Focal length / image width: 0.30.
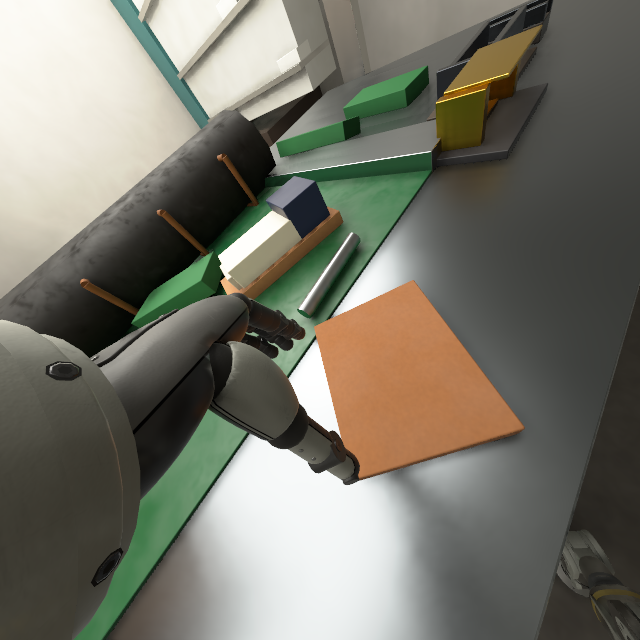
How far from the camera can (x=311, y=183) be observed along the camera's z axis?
0.427m

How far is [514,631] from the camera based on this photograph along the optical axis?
0.154 metres

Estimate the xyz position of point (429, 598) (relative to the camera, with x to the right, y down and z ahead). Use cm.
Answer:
(8.7, 22.0, 17.7)

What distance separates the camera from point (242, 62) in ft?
5.388

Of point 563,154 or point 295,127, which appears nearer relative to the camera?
point 563,154

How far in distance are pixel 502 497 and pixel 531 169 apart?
1.536 feet

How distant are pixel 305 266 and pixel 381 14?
92.32 inches

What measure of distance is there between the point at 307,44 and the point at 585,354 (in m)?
2.139

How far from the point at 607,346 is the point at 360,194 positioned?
0.487 metres

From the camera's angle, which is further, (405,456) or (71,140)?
(71,140)

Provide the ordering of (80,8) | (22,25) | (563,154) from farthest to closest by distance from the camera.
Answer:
1. (80,8)
2. (22,25)
3. (563,154)

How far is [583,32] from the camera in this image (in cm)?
50.7

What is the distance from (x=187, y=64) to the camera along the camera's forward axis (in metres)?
1.887

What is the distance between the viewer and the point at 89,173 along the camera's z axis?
2061 millimetres

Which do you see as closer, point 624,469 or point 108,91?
point 624,469

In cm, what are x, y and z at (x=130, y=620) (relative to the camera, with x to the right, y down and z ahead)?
(-22.0, 34.9, 26.1)

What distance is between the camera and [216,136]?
69.7 cm

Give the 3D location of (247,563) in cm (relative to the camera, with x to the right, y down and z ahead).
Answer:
(-7.8, 26.2, 24.1)

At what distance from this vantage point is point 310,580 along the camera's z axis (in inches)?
8.37

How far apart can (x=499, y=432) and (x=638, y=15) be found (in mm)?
907

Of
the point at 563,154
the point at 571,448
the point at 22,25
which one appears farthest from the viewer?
the point at 22,25

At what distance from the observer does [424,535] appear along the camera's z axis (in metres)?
0.197

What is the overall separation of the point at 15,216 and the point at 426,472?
324.8 cm
